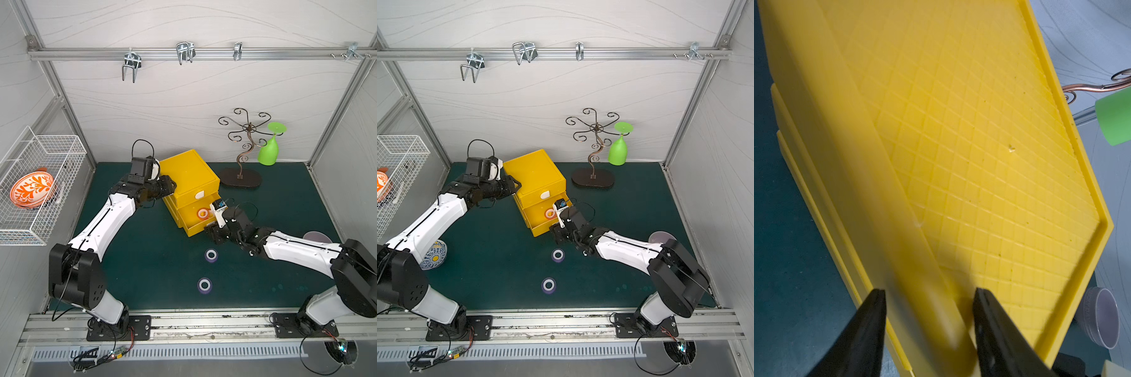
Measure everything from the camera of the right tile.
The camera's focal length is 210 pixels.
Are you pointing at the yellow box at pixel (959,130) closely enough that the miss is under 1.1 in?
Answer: no
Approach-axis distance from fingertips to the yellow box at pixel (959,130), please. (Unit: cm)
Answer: 4.2 cm
